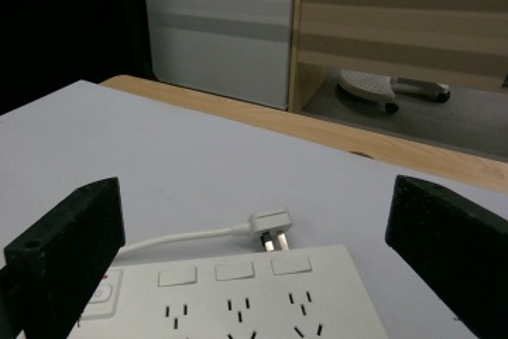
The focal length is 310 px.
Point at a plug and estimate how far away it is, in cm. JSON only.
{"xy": [271, 223], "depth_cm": 26.3}
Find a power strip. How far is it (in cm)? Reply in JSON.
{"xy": [281, 293], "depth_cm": 22.0}
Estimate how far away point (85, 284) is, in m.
0.07
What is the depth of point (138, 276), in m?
0.24
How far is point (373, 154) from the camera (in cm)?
41.1
